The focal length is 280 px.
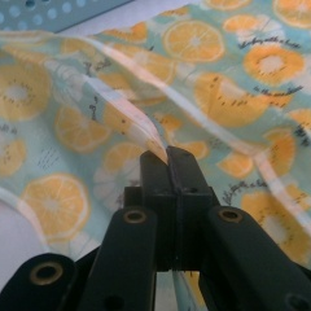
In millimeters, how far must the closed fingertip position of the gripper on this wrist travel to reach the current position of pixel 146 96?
107

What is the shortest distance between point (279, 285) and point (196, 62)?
0.211 metres

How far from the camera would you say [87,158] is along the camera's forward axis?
203 millimetres

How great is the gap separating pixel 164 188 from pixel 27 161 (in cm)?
14.8

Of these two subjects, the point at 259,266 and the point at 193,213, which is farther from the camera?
the point at 193,213

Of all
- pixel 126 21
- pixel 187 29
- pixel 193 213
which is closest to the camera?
pixel 193 213

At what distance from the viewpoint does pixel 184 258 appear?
0.080 meters

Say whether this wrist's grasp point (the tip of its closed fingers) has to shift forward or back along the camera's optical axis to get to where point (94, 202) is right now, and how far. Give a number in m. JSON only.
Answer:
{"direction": "forward", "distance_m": 0.077}

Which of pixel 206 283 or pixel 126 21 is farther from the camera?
pixel 126 21

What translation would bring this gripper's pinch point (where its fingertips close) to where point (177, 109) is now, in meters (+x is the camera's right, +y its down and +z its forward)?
(0.013, -0.040, 0.094)

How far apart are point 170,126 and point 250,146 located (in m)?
0.058

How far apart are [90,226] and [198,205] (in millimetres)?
120

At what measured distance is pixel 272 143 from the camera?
20.0 centimetres

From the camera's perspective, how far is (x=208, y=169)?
0.195 metres

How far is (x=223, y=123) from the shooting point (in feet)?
0.674

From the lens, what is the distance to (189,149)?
204mm

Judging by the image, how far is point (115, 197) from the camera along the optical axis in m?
0.190

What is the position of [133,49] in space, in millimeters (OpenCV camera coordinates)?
(-20, -93, 246)

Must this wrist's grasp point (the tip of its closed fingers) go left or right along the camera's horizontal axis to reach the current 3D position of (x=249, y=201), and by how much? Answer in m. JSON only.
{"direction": "right", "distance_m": 0.057}

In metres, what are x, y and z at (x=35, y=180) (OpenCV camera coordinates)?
(-0.085, 0.018, 0.196)

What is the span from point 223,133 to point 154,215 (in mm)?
143

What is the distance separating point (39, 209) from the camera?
0.615ft

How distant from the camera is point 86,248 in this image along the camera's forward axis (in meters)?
0.175

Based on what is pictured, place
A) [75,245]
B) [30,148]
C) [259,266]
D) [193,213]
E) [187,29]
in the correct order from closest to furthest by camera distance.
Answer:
[259,266] < [193,213] < [75,245] < [30,148] < [187,29]

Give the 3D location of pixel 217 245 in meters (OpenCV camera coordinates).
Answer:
(0.014, 0.021, 0.066)

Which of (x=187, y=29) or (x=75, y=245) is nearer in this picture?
(x=75, y=245)

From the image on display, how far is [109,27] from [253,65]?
0.143m
